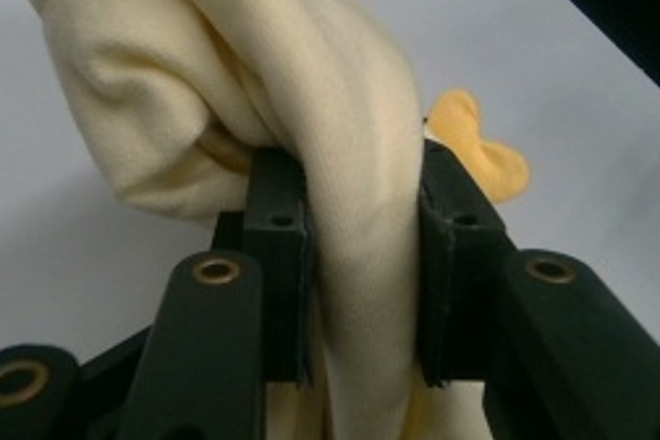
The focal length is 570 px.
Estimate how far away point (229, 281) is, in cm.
6.8
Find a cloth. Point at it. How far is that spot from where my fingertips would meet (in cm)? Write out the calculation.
Where the fingertips would meet: at (337, 187), depth ≈ 11.4 cm
Cloth: at (223, 56), depth ≈ 9.1 cm
Forward = object depth − fingertip depth = 9.1 − 11.4 = -2.3 cm
Right of the fingertips ≈ -2.0 cm
Down from the fingertips ≈ -2.2 cm
Straight-line distance = √(forward² + right² + down²) = √((-2.3)² + (-2.0)² + (-2.2)²) = 3.8 cm
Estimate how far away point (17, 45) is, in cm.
21.4
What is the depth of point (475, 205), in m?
0.08
